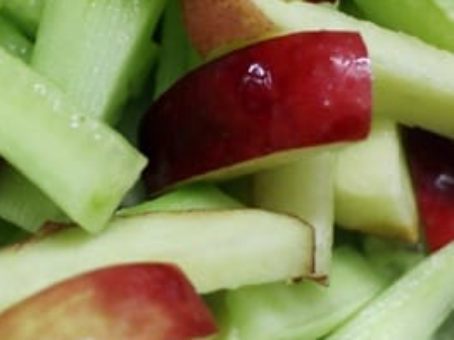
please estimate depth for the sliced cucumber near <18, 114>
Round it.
Approx. 34 centimetres
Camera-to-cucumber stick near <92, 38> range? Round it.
Approx. 35 centimetres
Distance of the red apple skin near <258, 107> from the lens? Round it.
Approx. 34 centimetres
